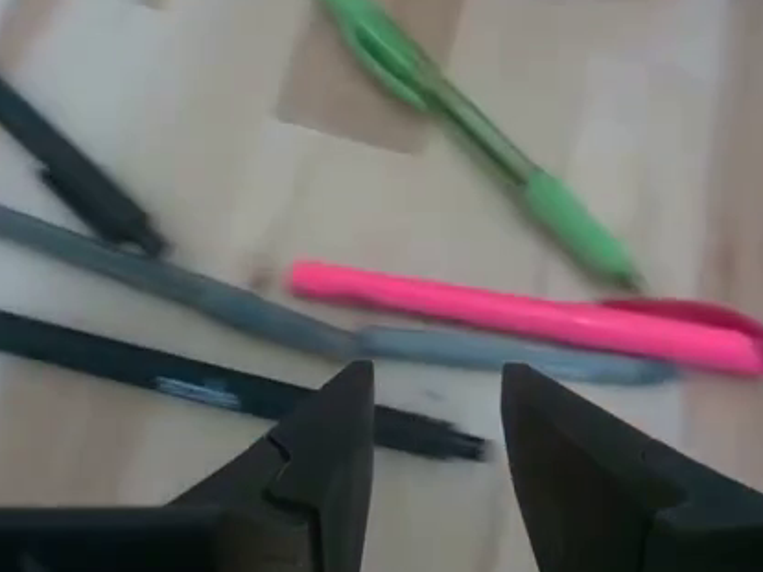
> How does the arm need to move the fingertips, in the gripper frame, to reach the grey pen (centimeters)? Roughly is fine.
Left: 8 centimetres, up: 1 centimetre and forward: 5 centimetres.
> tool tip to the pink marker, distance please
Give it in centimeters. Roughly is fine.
6 centimetres.
